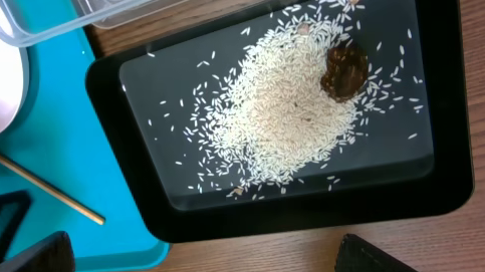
I need to move sideways to line up with the black tray near (408, 177), and the move is 17.5 cm right.
